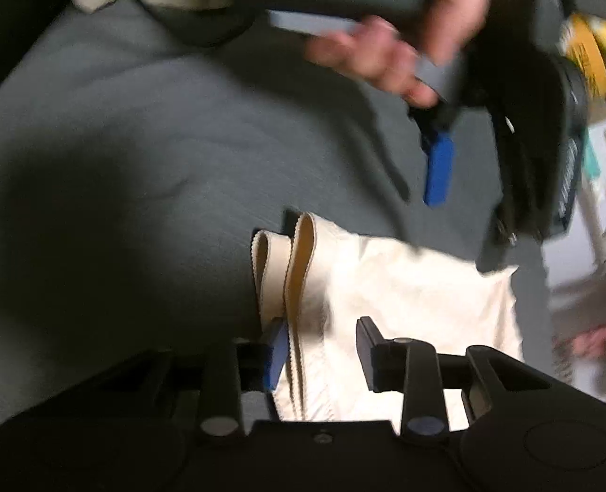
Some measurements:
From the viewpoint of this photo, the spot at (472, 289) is 30.1 cm away.
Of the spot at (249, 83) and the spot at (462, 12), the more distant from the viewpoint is the spot at (249, 83).
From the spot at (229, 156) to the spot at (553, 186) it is 14.0 cm.
